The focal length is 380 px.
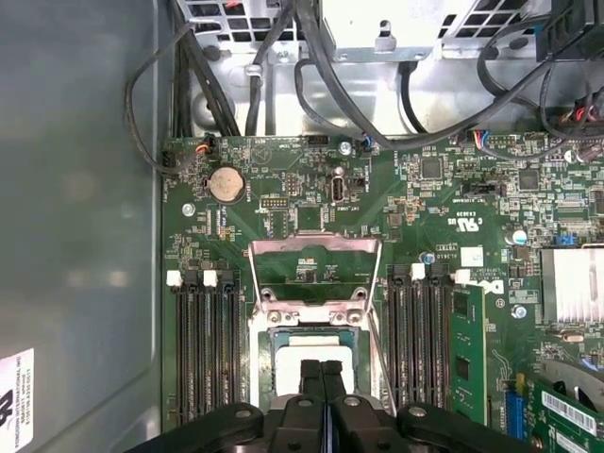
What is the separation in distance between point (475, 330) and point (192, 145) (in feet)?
0.622

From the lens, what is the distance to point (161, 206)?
227 mm

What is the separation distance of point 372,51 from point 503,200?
130 mm

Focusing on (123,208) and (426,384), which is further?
(426,384)

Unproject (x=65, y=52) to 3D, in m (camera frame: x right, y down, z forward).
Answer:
(-0.088, -0.067, 0.139)

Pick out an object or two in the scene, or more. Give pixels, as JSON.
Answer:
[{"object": "cpu cover", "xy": [316, 245]}]

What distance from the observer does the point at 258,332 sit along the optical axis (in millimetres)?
219

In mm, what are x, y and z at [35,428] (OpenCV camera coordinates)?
(-87, 65, 122)

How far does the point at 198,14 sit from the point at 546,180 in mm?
225

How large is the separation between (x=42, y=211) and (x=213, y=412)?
0.287 feet

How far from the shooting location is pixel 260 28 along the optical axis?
22.2cm

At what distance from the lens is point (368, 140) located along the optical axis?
0.202 m

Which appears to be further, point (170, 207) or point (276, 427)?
point (170, 207)

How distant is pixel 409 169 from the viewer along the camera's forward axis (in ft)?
0.737

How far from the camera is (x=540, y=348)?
0.217 m

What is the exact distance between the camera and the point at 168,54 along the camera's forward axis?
0.232 meters

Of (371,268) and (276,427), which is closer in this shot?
(276,427)

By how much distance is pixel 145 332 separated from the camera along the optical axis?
20.7cm
